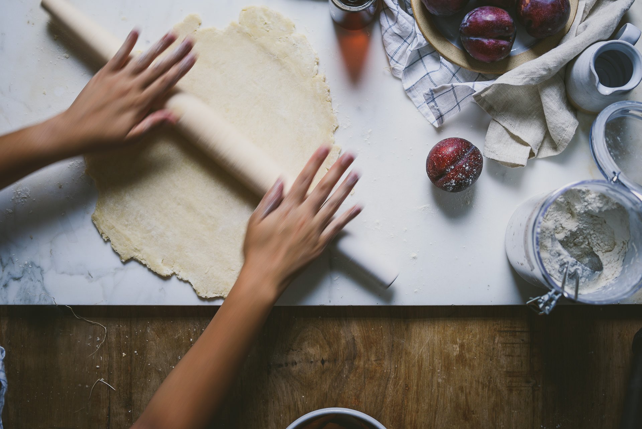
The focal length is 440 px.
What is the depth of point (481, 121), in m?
0.559
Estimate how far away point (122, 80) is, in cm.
51.8
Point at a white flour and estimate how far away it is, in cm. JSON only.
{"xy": [584, 236], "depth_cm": 49.4}
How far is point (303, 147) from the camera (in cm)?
54.8
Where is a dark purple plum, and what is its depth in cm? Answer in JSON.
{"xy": [488, 33], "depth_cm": 48.8}
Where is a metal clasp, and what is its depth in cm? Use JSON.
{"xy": [554, 294], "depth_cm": 46.4}
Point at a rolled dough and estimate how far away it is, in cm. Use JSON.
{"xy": [189, 184], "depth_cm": 54.8}
